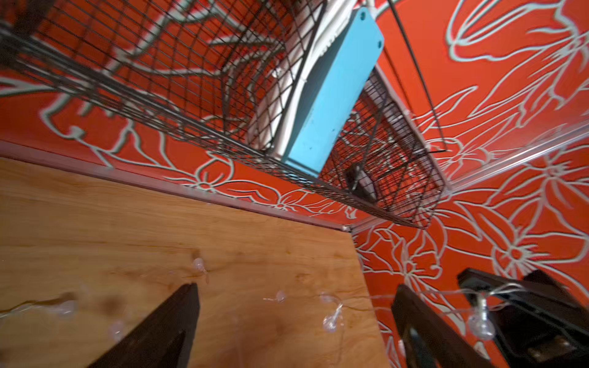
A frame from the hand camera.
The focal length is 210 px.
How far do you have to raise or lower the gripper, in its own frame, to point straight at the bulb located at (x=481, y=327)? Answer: down by 0.10 meters
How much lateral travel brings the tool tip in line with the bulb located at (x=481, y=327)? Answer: right by 0.15 meters
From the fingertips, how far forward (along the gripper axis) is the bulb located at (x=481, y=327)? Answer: 0.04 meters
